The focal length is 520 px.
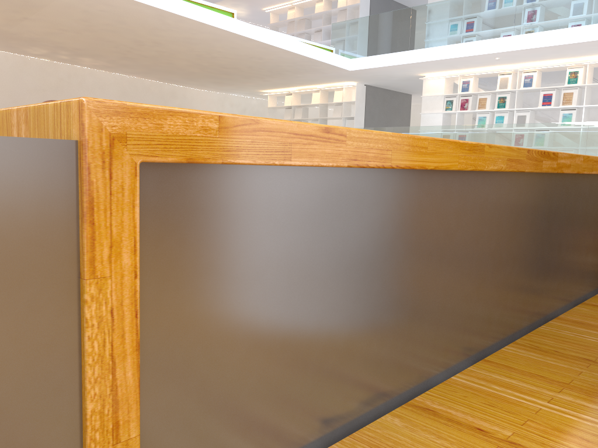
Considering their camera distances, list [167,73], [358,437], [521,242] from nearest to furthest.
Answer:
[358,437], [521,242], [167,73]

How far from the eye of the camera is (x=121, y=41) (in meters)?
9.08

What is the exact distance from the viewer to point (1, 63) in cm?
999

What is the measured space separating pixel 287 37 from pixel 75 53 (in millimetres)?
4314

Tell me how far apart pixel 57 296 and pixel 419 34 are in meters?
9.43

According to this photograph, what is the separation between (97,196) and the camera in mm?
417

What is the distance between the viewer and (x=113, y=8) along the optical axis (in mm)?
7441

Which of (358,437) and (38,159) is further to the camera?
(358,437)

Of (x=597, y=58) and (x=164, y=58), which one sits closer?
(x=597, y=58)

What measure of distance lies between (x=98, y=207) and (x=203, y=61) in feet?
34.2

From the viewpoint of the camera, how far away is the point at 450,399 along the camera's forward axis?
0.82m

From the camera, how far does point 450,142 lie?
82cm

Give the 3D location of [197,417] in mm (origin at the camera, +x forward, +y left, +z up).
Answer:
(525, 103, -196)

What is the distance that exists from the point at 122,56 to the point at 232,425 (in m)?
10.7

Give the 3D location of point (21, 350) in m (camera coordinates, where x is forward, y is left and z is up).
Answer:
(0.40, 0.21, -0.10)

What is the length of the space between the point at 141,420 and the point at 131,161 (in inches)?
9.4

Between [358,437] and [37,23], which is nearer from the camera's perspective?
[358,437]

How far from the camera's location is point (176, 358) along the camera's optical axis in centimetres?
50

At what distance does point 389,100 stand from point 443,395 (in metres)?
12.0

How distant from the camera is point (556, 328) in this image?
3.98 feet

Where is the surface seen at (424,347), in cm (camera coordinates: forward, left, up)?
(85, -21, -20)

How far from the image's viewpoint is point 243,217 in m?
0.54

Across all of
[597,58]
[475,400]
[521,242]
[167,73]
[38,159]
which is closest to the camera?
[38,159]
